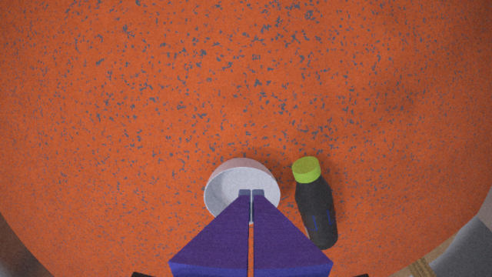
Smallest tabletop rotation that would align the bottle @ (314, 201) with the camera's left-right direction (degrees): 68
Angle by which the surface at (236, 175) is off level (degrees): 0
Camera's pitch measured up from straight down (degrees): 23
